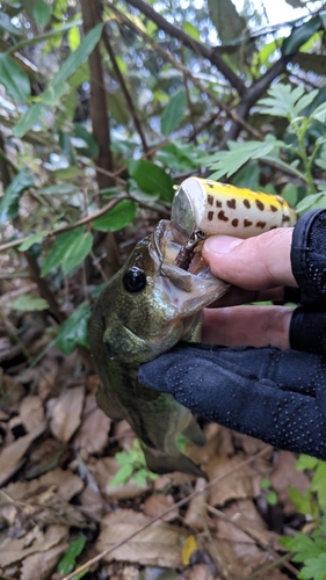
The distance between the lens and the dry brown leaf at (144, 542) is 58.2 cm.
The estimated distance from the surface at (137, 468) to the dry brown leaf at (144, 542) is 7.8 cm.
Along the optical axis, the surface at (65, 390) is offset behind the surface at (137, 468) by 14.3 cm.
The depth of the surface at (321, 369) is 39.9 cm.
The camera is separated from the surface at (36, 473) by 66.8 cm.
